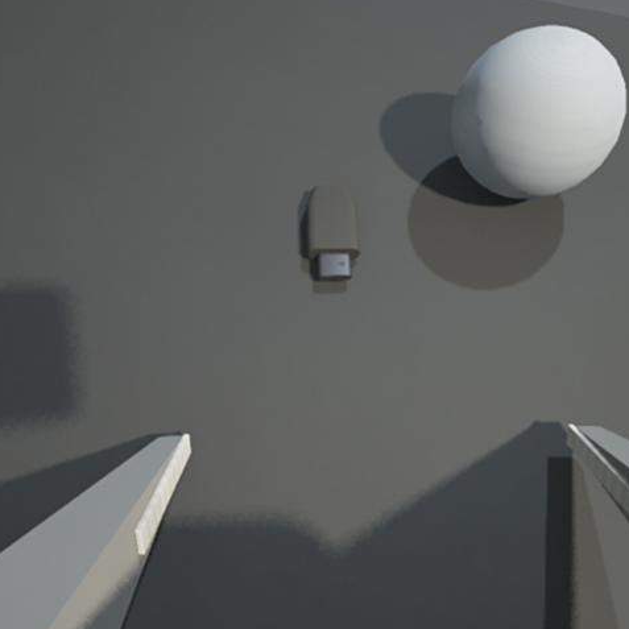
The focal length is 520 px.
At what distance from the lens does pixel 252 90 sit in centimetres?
16.5

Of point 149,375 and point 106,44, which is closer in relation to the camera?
point 149,375

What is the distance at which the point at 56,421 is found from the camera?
0.111 metres

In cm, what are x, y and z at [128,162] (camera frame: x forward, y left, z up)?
(14.9, 5.3, 4.3)

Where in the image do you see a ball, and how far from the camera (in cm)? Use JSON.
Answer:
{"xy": [538, 112], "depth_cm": 11.1}

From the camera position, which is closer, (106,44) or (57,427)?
(57,427)

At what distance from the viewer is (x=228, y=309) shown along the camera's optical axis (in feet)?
0.409

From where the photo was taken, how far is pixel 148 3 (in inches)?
7.41

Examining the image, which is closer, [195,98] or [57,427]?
[57,427]

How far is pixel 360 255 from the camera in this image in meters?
0.133

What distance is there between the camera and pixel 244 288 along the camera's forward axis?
0.128m

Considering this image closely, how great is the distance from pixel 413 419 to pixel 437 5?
15.7 centimetres

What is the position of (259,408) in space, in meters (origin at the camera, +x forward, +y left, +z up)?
(0.112, 0.012, -0.020)

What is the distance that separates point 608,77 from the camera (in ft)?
0.366

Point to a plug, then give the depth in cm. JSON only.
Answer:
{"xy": [332, 231], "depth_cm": 12.9}

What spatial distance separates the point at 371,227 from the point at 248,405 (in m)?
0.057

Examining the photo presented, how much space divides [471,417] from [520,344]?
0.022 metres

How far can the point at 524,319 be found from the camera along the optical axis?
12.3 centimetres
